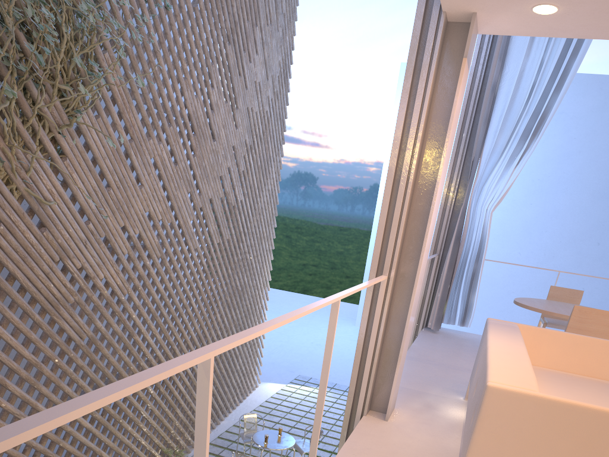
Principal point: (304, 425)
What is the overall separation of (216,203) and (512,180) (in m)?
2.08

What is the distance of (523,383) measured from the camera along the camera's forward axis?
1125 millimetres

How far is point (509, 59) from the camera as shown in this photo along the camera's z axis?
277cm

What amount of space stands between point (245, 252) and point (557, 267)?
6.30 m

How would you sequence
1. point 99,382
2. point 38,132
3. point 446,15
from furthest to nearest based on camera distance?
1. point 99,382
2. point 38,132
3. point 446,15

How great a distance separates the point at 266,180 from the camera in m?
4.72

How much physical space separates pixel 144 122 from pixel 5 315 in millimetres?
1395

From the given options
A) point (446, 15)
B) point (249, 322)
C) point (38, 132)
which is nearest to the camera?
point (446, 15)

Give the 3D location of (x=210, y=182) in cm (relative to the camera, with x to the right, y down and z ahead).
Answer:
(-68, -175, 352)

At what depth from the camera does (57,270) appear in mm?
2194

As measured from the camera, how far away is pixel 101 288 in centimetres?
254

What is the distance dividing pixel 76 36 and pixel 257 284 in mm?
3090

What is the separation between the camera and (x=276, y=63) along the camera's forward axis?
14.0 ft

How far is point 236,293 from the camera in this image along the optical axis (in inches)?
177

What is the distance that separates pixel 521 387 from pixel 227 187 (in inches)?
134

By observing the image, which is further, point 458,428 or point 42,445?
point 42,445

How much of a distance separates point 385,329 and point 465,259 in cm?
184

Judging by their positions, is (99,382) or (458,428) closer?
(458,428)

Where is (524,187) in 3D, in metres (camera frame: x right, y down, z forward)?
(3.67, -3.96, 8.14)

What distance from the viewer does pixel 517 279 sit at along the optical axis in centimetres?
865

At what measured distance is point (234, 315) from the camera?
4.57m

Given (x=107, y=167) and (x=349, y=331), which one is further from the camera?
(x=349, y=331)

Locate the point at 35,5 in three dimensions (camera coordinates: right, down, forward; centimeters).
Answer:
(-97, -152, 178)
